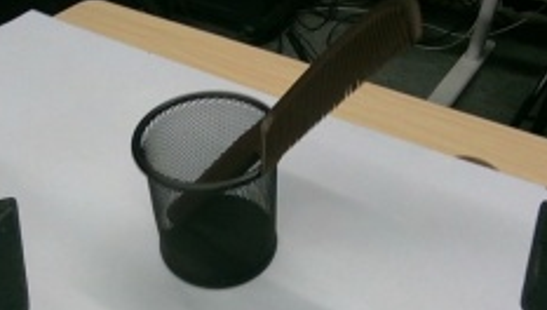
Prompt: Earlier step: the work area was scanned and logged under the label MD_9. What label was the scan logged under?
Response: The scan was logged under the label MD_9.

Prompt: Is the distance from the camera to point (146, 95) greater than the distance to point (442, 59)? Yes or no?
Response: No

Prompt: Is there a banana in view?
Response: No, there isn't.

Prompt: Farther one, point (50, 71) or the cup near (212, 193)?
Response: point (50, 71)

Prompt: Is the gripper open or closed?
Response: It is open.

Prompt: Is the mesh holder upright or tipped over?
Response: The mesh holder is standing upright.

